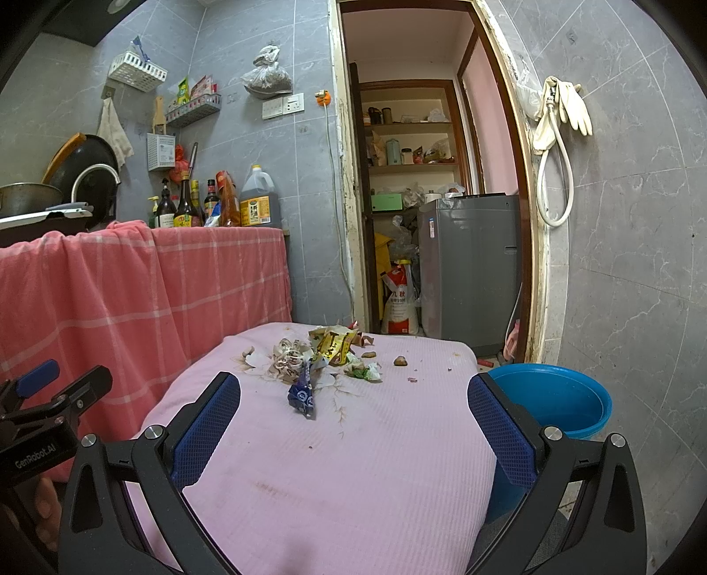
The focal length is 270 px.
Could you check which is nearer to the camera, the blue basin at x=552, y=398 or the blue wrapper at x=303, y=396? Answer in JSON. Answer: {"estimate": "blue wrapper"}
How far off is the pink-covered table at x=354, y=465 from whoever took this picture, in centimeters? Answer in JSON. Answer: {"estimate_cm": 21.3}
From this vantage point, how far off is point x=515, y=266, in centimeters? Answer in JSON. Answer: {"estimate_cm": 120.6}
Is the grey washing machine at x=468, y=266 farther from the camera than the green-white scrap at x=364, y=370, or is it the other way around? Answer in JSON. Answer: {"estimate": "grey washing machine"}
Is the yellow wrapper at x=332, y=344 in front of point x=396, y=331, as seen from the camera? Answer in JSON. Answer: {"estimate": true}
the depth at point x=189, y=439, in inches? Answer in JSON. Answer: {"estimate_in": 2.5}
